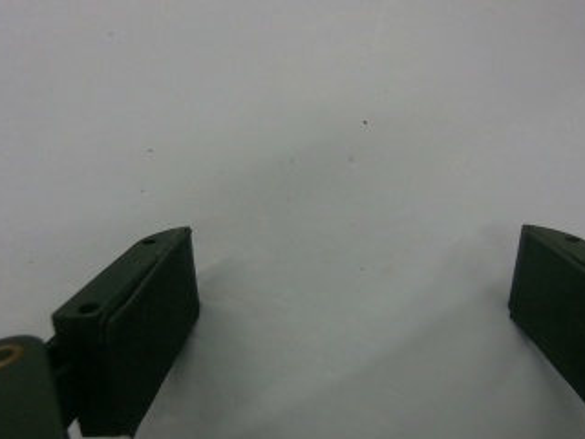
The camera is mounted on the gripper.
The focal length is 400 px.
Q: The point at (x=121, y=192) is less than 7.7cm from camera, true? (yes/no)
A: no
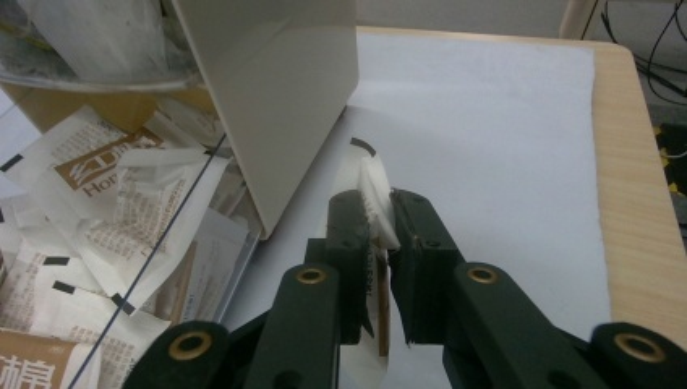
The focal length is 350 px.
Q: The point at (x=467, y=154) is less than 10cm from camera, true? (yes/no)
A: no
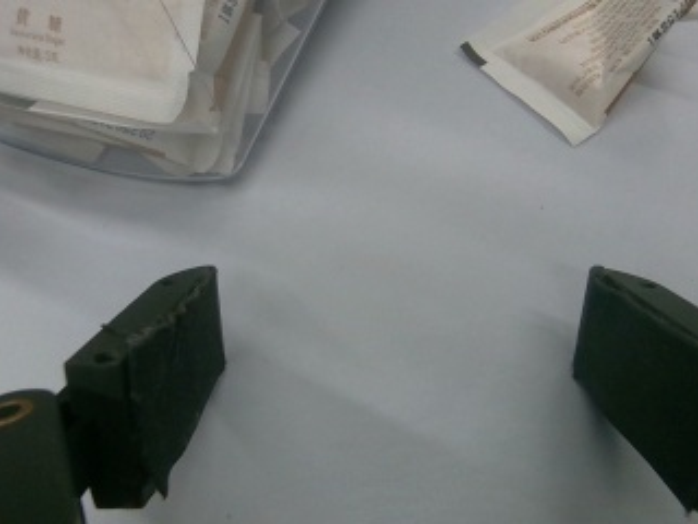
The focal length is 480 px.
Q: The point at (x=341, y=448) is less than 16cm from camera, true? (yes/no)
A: yes
